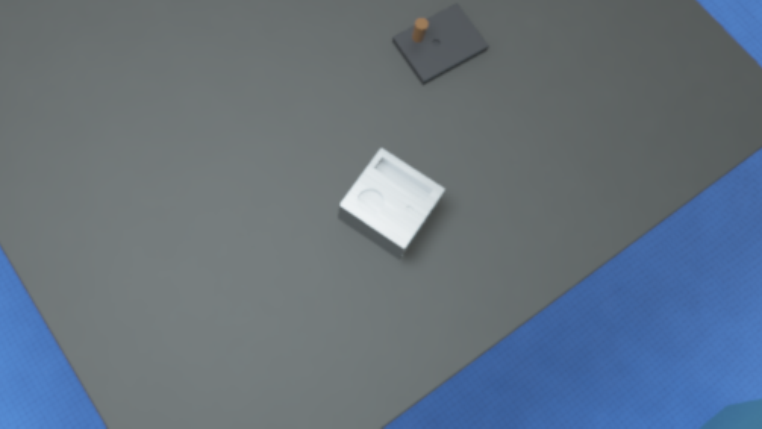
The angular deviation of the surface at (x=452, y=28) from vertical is 90 deg.
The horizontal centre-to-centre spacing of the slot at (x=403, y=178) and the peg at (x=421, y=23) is 19.3 centimeters.
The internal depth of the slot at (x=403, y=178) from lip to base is 1.7 centimeters.
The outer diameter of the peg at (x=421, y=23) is 1.5 centimeters.
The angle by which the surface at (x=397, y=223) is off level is 0 deg.
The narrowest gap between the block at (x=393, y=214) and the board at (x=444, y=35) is 11.3 centimeters.
